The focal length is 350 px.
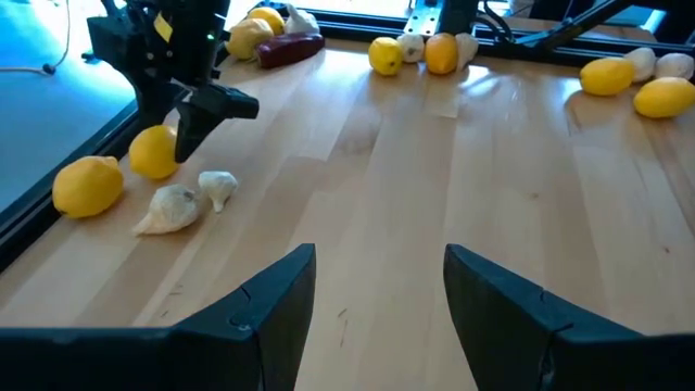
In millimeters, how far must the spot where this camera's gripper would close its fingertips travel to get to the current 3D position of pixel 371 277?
208

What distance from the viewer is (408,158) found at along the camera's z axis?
1.357 feet

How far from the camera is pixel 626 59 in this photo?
0.480 m

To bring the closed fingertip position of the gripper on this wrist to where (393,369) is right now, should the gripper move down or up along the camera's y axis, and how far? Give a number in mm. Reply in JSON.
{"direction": "down", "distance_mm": 108}

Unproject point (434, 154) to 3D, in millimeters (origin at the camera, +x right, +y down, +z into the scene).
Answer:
(100, -52, 416)

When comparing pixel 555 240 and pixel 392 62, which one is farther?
pixel 392 62

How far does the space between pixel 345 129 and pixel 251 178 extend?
0.136 meters

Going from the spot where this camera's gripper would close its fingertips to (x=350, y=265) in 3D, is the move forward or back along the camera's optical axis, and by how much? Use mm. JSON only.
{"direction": "forward", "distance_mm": 210}

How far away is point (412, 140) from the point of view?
435 mm

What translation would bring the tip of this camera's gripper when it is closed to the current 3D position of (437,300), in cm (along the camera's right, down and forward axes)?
(6.3, 6.7, 18.7)

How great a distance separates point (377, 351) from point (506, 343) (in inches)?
8.56

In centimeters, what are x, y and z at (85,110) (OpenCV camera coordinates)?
(-147.6, -49.3, 193.8)

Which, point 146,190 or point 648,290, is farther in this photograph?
point 146,190

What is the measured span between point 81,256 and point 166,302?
105 millimetres

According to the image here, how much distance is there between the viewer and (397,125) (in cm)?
45.5

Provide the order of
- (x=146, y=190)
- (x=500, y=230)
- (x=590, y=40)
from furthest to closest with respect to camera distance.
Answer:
(x=590, y=40) > (x=146, y=190) > (x=500, y=230)

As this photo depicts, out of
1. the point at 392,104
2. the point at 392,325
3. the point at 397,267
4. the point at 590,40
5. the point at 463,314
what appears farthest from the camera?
the point at 590,40

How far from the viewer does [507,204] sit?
36.5 centimetres

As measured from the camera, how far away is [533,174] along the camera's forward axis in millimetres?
394

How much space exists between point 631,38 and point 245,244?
2.354 feet

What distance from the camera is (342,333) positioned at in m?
0.278

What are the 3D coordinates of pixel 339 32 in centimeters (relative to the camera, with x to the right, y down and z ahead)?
(-1.9, -29.2, 61.5)

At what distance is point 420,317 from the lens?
28.7 cm

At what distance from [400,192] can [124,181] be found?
1.004ft

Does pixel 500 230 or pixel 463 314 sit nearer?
pixel 463 314

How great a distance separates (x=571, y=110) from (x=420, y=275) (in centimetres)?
34.5

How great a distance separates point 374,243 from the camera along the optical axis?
0.335m
